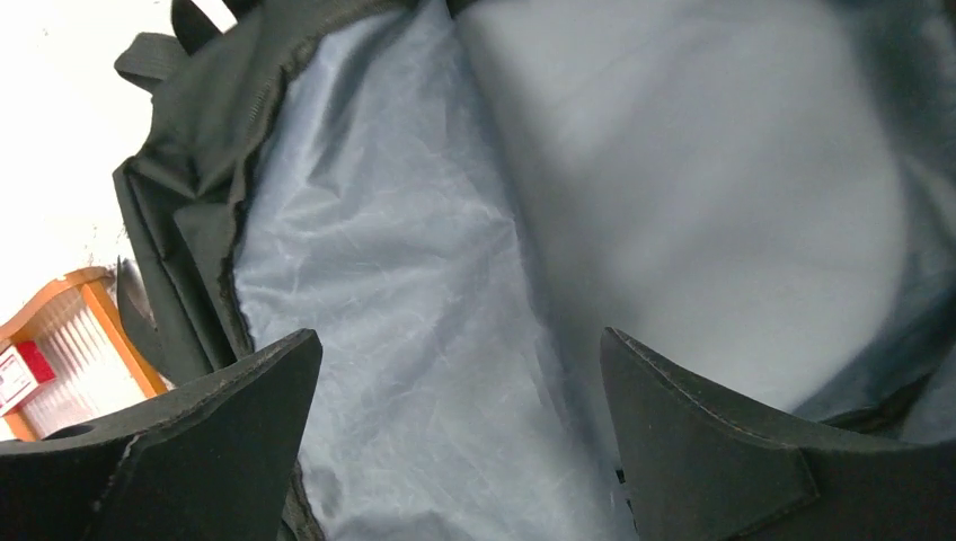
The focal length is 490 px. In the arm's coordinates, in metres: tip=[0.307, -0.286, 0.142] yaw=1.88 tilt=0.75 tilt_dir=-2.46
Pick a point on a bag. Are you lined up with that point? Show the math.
Bag: pixel (459, 183)
Going straight down, the gripper lands at: (503, 301)
Error right in the image ≈ -0.020 m
Error up in the image ≈ 0.046 m
Image right, in the arm's axes = (cos(yaw), sin(yaw)) = (cos(1.88), sin(1.88)) = (-0.304, 0.953)
Image up, in the arm's axes = (-sin(yaw), cos(yaw)) = (-0.953, -0.304)
Move = error right × image right + error up × image up = -0.020 × (-0.304, 0.953) + 0.046 × (-0.953, -0.304) = (-0.038, -0.033) m
Target = tip + move = (0.307, -0.286) + (-0.038, -0.033) = (0.269, -0.319) m
Length of the move = √((-0.038)² + (-0.033)²) = 0.050 m
Lined up (within 0.02 m)? 0.050 ≥ 0.02, so no
